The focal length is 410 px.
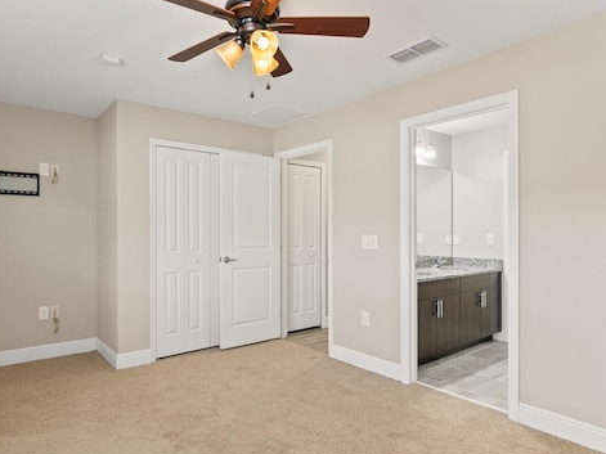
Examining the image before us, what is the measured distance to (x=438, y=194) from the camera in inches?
211

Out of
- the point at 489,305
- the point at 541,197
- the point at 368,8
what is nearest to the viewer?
the point at 368,8

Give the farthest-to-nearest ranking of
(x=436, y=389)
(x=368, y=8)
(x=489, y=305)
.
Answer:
(x=489, y=305) > (x=436, y=389) > (x=368, y=8)

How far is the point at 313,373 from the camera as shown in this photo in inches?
142

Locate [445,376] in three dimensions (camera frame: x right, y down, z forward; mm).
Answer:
(1233, 1309, 3703)

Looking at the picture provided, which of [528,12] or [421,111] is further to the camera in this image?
[421,111]

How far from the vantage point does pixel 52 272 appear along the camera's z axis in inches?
154

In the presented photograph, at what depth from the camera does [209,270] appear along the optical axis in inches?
168

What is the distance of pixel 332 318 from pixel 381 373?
0.71 m

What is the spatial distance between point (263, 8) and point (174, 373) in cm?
299

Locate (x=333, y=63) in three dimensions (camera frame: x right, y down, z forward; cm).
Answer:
(21, -120, 304)

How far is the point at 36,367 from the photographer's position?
3577 millimetres

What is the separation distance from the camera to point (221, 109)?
4.08m

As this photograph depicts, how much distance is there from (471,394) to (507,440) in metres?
0.75

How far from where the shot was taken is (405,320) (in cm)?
348

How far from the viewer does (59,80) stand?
3.14 meters

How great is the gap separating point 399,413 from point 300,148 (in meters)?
2.80

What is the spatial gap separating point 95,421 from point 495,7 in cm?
349

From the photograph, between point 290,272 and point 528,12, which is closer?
point 528,12

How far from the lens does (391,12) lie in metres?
2.37

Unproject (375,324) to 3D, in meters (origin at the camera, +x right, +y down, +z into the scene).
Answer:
(0.63, 0.88, 3.72)

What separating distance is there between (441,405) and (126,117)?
141 inches
